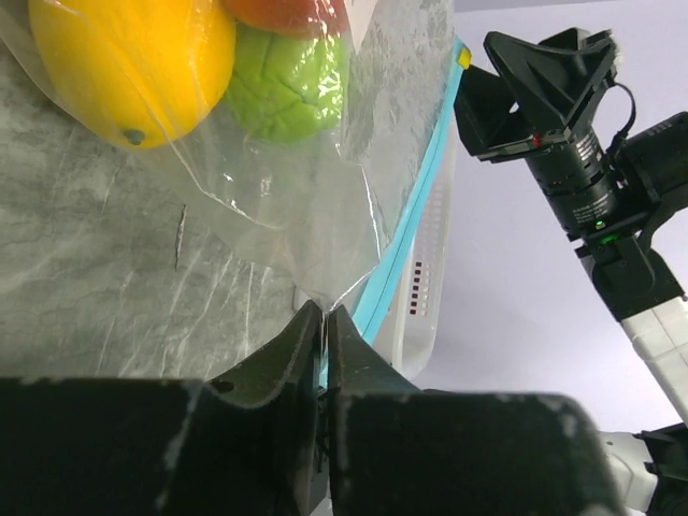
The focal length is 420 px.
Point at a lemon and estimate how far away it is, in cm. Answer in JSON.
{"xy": [134, 59], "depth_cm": 12.5}
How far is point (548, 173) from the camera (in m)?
0.348
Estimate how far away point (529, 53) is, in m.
0.298
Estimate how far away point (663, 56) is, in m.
0.731
